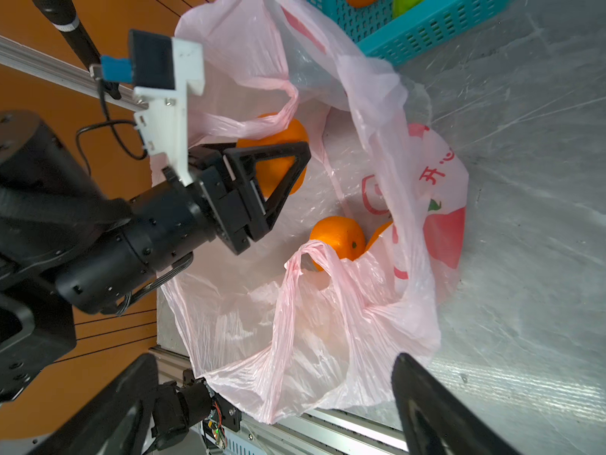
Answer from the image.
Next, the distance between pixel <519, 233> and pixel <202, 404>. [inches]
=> 22.1 in
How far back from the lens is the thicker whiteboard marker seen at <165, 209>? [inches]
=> Can't see any thicker whiteboard marker
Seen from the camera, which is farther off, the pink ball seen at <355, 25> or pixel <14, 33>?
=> Not in the image
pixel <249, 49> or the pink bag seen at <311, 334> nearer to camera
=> Pixel <249, 49>
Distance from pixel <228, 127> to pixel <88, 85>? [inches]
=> 31.1 in
